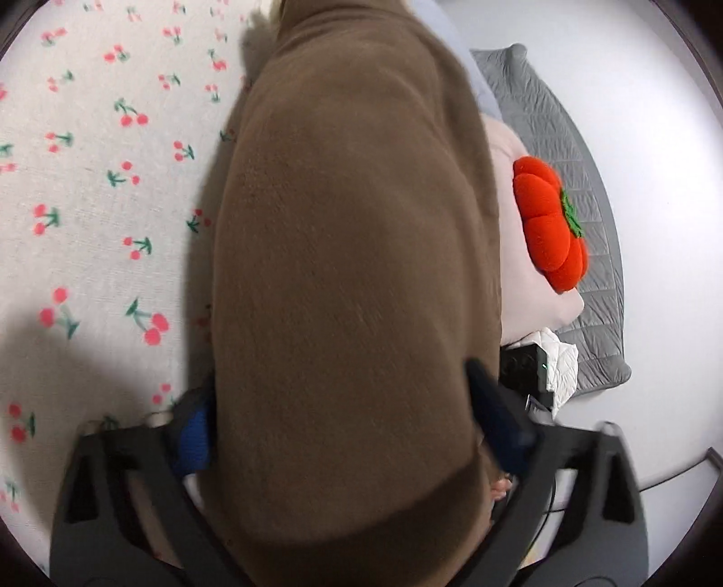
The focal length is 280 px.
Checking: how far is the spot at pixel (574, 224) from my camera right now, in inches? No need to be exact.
22 in
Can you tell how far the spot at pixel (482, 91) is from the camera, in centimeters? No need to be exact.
53 cm
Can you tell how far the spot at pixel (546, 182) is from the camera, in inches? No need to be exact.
21 in
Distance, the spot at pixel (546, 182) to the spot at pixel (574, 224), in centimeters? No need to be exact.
15 cm
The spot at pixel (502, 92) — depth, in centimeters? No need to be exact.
102 cm
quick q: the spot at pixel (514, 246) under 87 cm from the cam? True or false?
true
